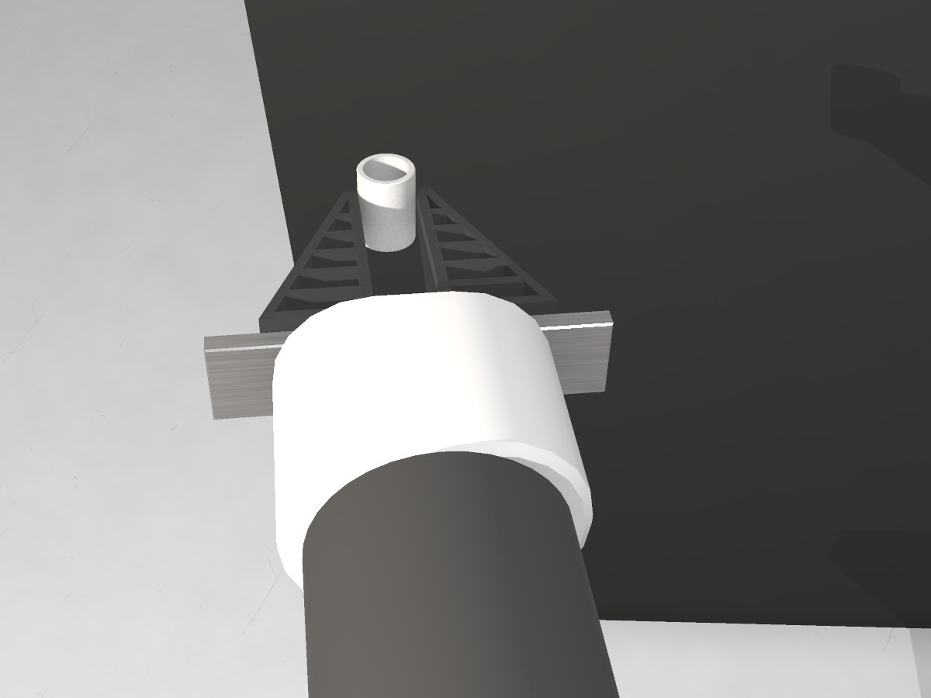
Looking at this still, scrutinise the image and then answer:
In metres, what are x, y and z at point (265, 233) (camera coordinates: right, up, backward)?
(-0.221, 0.127, -1.425)

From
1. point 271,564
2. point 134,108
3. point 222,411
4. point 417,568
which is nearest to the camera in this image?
point 417,568

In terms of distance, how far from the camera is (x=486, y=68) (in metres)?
0.621

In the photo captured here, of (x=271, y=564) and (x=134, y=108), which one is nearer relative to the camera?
(x=271, y=564)

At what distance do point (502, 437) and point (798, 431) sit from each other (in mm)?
654

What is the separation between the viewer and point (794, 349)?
0.806 meters

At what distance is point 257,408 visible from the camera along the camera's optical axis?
328 millimetres

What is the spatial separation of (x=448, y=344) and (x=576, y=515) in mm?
48

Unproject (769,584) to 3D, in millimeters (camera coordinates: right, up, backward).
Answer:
(257, -199, -1090)

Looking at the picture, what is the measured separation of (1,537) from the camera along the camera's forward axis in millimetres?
1216

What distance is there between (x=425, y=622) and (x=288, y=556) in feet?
0.196

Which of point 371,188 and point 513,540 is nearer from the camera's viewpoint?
point 513,540

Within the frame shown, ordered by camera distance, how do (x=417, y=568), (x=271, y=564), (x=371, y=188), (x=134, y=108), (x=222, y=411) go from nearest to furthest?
(x=417, y=568), (x=222, y=411), (x=371, y=188), (x=271, y=564), (x=134, y=108)

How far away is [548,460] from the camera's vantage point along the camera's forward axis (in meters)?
0.275

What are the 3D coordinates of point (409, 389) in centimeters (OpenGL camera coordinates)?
(-1.2, -0.9, -28.2)

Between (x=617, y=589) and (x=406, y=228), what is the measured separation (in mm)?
777

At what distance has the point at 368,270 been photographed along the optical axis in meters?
0.340

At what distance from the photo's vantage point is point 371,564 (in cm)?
24.6

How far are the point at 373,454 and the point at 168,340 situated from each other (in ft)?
3.656

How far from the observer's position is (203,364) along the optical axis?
132.6 cm

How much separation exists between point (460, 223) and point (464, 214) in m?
0.348

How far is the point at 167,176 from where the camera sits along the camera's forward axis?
4.838 ft
